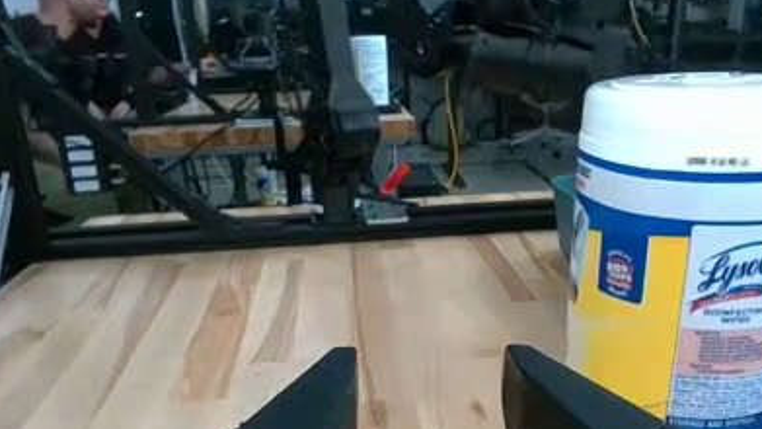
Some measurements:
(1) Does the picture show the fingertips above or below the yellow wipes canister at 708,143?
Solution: below
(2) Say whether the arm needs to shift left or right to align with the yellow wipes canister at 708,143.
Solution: right
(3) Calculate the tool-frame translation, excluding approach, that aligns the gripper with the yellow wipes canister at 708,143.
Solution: 0.082 m right and 0.028 m up
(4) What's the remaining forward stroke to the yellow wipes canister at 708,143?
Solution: ~0.087 m
